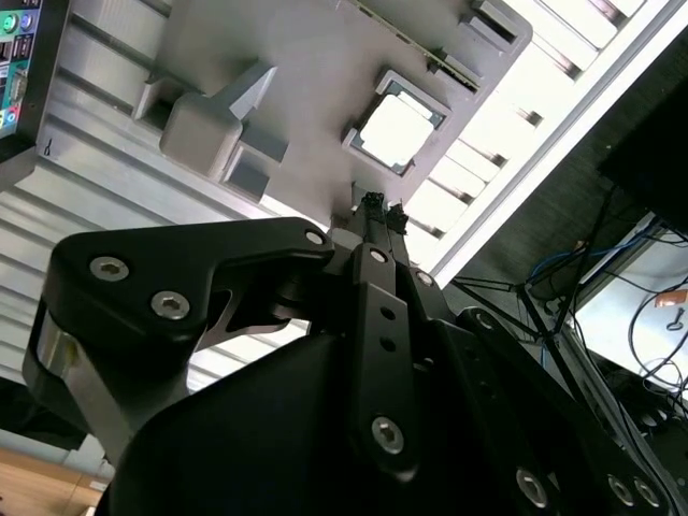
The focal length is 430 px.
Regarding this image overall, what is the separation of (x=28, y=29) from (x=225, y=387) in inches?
12.85

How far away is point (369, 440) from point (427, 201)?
1.044ft

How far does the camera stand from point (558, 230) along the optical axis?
1.353 meters

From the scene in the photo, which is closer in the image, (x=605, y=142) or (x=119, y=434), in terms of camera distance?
(x=119, y=434)

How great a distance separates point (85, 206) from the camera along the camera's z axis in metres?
0.372

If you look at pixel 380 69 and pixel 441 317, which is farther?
pixel 380 69

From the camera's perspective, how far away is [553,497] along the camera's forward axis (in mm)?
64

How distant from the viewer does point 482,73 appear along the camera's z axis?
301mm

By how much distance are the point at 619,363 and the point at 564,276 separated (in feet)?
1.354

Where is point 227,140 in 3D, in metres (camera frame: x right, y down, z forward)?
(-0.051, -0.052, 0.191)

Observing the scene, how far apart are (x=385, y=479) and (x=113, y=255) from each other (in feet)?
0.199

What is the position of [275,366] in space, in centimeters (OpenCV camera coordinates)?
(-1.2, 1.9, 7.6)

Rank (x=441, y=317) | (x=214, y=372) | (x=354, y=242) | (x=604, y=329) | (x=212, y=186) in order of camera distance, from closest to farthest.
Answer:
(x=441, y=317) → (x=354, y=242) → (x=212, y=186) → (x=214, y=372) → (x=604, y=329)

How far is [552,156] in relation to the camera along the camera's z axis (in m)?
0.340

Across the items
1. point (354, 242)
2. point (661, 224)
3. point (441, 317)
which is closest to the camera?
point (441, 317)

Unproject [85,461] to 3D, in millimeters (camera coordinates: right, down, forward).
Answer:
(-524, 420, 861)

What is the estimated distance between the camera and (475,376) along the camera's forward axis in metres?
0.085

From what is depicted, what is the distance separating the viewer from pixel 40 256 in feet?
1.309

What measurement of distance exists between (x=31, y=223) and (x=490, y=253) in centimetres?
128.2

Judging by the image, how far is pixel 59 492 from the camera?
81.4 centimetres

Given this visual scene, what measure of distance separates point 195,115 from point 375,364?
0.151m

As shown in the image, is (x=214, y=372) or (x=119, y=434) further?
(x=214, y=372)

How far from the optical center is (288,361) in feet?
0.256
